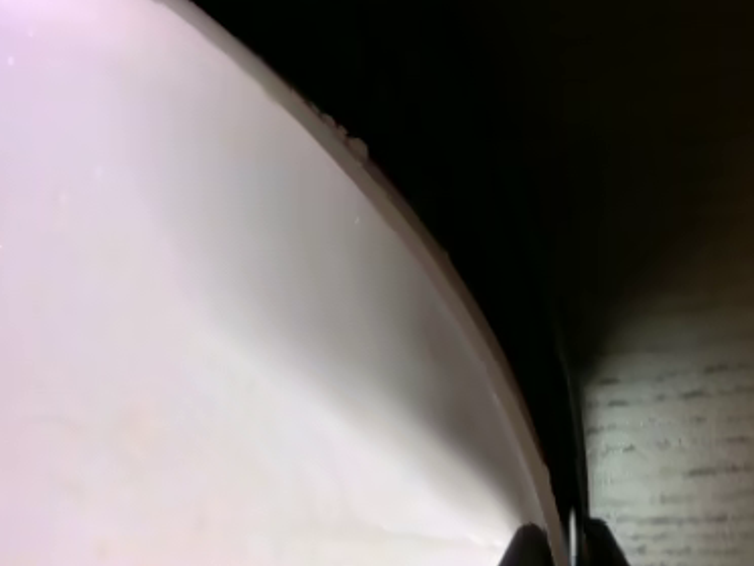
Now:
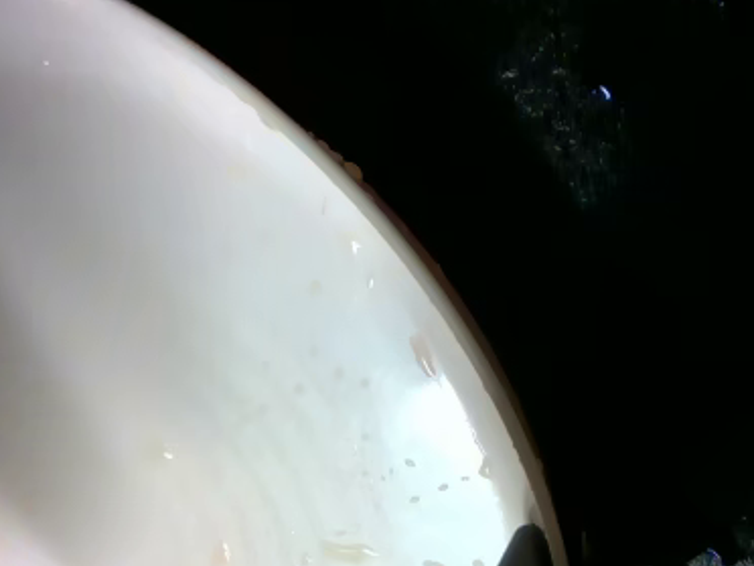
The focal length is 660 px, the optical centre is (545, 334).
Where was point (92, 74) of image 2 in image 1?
out of view
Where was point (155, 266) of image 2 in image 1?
out of view
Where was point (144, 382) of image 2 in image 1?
out of view
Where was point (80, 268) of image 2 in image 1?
out of view
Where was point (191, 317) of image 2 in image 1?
out of view
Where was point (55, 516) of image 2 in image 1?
out of view
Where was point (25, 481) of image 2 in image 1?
out of view
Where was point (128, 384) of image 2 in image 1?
out of view
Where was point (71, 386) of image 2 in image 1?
out of view
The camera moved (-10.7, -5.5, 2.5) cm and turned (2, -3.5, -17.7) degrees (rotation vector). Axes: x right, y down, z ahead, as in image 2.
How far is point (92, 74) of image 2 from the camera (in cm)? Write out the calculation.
In image 1: out of view, so can't triangulate
Depth by eye ≈ 10.0 cm
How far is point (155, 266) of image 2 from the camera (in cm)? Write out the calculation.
In image 1: out of view, so can't triangulate
Depth by eye ≈ 10.9 cm
